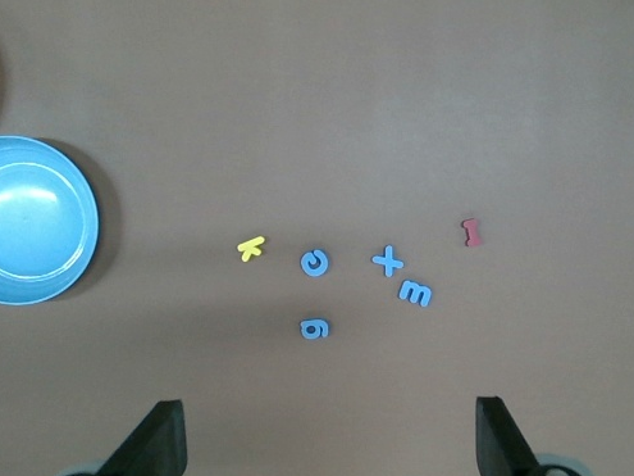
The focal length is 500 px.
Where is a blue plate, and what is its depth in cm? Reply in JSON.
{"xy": [23, 204], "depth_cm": 58.8}
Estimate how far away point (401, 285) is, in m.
0.604
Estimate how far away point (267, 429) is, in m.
0.622
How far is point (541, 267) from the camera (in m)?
0.605
